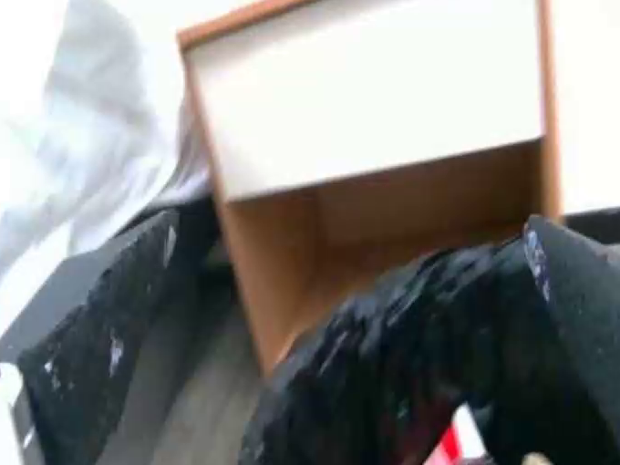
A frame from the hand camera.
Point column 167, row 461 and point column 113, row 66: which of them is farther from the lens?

point column 167, row 461

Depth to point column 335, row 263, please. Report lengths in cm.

80.5 centimetres

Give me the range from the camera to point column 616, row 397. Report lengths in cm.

9.3 centimetres

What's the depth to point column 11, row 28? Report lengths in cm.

24.8 centimetres

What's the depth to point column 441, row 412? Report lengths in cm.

34.5 centimetres

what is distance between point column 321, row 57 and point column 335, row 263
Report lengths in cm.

39.2 centimetres

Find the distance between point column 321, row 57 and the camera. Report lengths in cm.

45.7 centimetres

